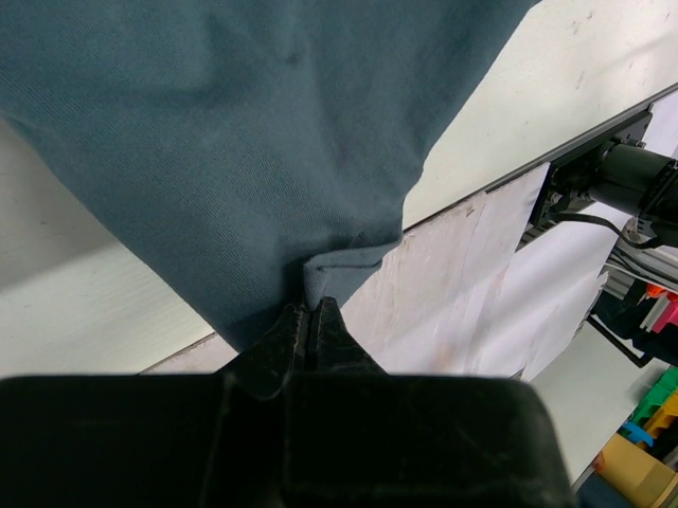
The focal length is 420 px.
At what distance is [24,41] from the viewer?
105mm

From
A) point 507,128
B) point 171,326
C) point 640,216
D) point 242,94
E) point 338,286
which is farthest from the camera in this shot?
point 640,216

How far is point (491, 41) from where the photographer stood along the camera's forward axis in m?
0.197

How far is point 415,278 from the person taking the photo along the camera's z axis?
1.088 ft

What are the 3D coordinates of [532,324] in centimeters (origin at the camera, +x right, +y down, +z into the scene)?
(32.1, 10.6, 65.9)

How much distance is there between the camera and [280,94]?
0.155m

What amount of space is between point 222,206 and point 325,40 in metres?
0.084

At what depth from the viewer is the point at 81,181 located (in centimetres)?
12.2

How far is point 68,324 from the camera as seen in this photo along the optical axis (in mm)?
172

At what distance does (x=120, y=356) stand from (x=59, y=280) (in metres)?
0.052

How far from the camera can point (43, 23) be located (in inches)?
4.19

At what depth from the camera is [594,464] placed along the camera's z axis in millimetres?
2055

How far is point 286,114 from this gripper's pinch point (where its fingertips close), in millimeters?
73

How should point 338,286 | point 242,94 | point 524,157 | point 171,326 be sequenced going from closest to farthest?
1. point 242,94
2. point 338,286
3. point 171,326
4. point 524,157

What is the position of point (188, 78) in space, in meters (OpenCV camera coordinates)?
(-0.046, -0.058, 0.134)

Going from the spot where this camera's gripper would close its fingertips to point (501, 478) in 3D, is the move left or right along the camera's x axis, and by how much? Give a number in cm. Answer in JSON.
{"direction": "right", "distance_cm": 1.8}

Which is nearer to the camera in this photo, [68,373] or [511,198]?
[68,373]

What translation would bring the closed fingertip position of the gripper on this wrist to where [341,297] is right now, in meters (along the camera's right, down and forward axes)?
(0.010, 0.000, 0.025)

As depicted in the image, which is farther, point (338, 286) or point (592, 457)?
point (592, 457)

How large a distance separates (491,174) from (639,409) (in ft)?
8.087

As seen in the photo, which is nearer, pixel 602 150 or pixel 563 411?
pixel 602 150

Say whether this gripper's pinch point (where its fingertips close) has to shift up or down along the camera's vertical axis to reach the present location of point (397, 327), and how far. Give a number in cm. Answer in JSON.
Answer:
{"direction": "down", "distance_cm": 4.4}

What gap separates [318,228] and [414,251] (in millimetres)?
152

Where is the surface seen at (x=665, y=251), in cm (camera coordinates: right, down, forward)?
(55.0, -1.1, 67.6)

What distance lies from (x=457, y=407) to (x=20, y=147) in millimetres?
154

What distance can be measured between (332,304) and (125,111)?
84 millimetres

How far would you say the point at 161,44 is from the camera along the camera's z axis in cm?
12.6
